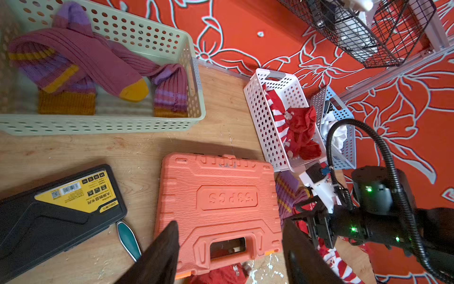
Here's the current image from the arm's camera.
Homework: given the wrist camera view, must the robot's hand move up or down to point directly at the perforated pale green basket at [163, 43]? -> up
Sideways distance, fingertips to the perforated pale green basket at [163, 43], in millimeters? -> 157 millimetres left
Distance from the jaw tips to the perforated pale green basket at [163, 43] along the approach axis, in millimeters? -> 368 millimetres
